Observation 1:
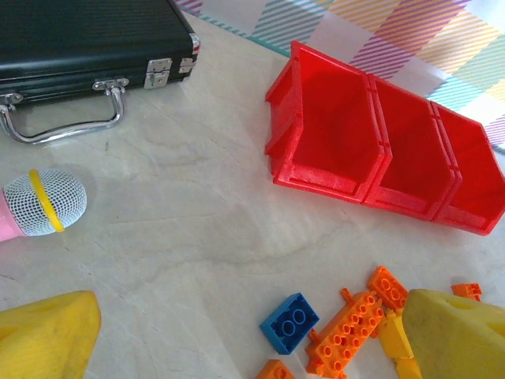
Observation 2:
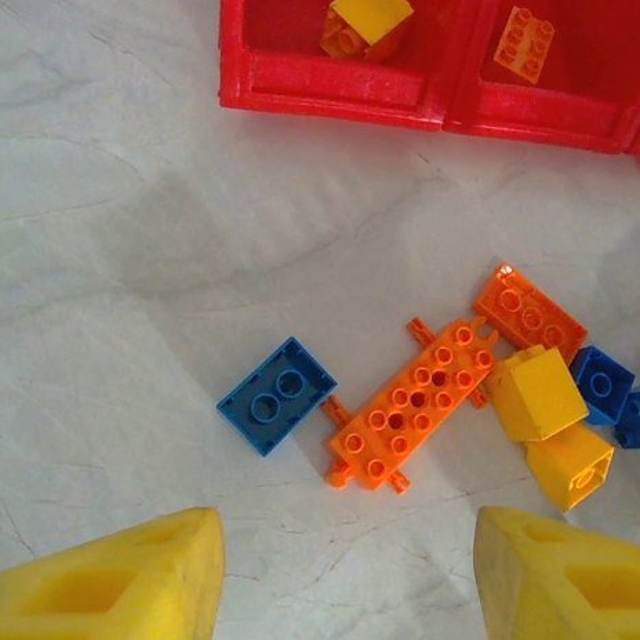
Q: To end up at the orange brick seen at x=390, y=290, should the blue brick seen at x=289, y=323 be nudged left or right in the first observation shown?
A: Right.
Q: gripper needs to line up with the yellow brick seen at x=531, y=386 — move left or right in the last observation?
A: Right.
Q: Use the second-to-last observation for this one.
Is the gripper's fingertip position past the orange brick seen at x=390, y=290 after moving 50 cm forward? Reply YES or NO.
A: YES.
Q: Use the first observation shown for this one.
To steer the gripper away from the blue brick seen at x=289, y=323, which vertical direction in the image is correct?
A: Up.
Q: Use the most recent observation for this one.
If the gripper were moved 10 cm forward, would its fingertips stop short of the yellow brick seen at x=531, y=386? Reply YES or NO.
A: YES.
